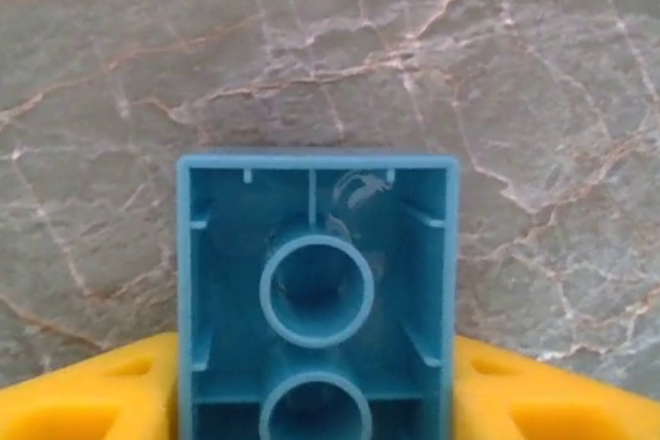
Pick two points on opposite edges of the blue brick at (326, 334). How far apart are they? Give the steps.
True span ~ 3.2 cm
Endpoints: (180, 334), (453, 334)
Span in the image = 453 - 180 = 273 px
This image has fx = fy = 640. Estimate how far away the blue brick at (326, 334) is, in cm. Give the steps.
Distance = focal length * true span / span in the image = 640 * 3.2 / 273 = 7.5 cm
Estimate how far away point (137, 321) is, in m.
0.094
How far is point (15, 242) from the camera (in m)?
0.091
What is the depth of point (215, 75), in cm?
9.4
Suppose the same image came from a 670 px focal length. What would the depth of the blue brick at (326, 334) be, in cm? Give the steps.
Distance = focal length * true span / span in the image = 670 * 3.2 / 273 = 7.9 cm
